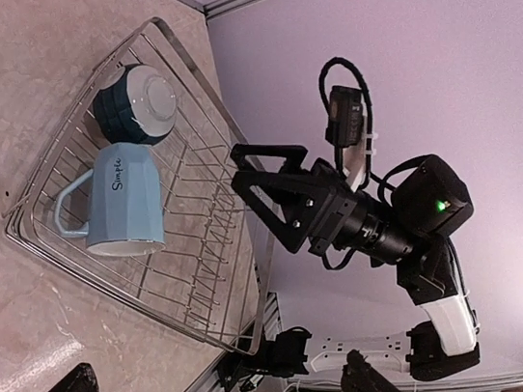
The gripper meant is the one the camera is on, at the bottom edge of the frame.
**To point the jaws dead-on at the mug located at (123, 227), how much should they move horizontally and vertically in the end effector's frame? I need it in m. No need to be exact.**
Left: 0.09 metres / down: 0.06 metres.

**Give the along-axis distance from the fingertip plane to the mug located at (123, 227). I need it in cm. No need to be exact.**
21 centimetres.

